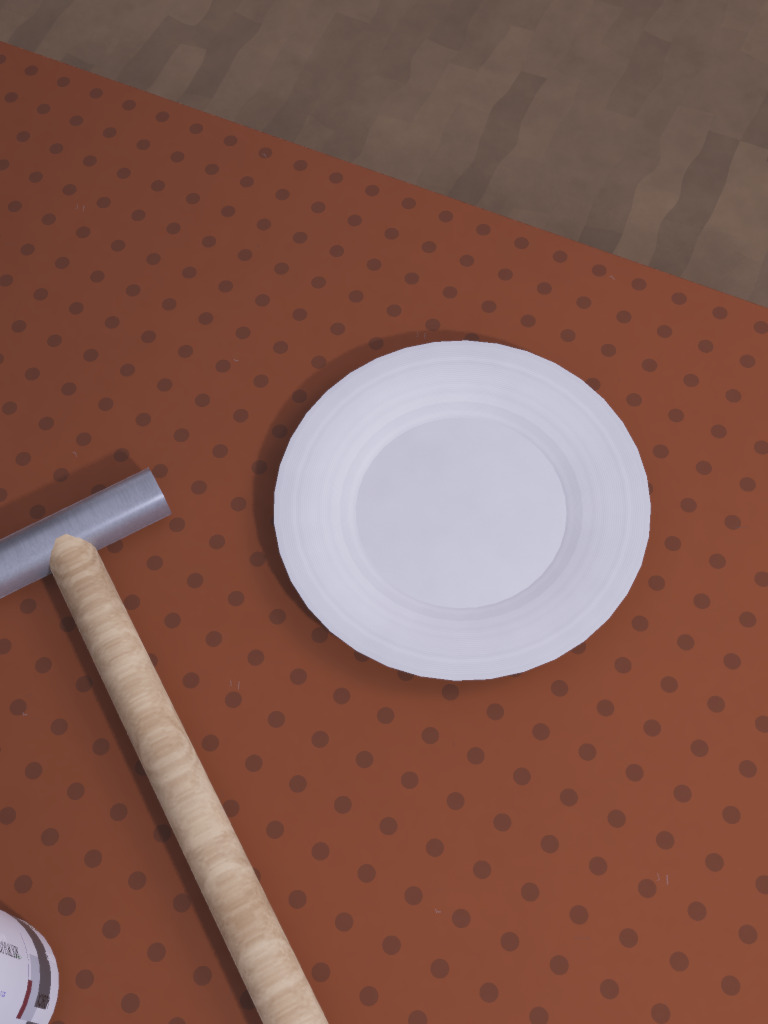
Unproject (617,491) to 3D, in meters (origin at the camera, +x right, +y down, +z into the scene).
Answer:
(0.120, -0.011, 0.665)

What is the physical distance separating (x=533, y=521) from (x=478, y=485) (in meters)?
0.04

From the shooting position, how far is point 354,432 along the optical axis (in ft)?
2.26

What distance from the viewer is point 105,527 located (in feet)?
2.16

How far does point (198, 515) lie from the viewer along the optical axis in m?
0.68

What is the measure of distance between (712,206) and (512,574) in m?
1.23

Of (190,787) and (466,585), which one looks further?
(466,585)

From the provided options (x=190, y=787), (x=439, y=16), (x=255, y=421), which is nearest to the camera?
(x=190, y=787)

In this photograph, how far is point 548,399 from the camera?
69.0cm

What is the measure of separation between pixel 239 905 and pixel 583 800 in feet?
0.55

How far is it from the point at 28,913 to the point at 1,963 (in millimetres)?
97

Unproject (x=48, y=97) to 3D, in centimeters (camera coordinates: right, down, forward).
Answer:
(-21.1, -26.0, 81.0)

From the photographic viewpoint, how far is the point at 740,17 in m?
1.88

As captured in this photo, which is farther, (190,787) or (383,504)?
(383,504)

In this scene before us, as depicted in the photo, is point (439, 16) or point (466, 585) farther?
point (439, 16)

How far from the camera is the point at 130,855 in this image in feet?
2.00

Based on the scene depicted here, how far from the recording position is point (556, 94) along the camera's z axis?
5.998 ft

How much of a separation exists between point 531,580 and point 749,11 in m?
1.51

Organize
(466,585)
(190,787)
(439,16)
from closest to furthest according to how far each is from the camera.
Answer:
(190,787) < (466,585) < (439,16)

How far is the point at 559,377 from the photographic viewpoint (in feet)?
2.27

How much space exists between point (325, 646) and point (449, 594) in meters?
0.07

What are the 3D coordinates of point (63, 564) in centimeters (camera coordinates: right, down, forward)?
(-16.1, 2.6, 64.6)

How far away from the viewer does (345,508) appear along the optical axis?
2.211 ft
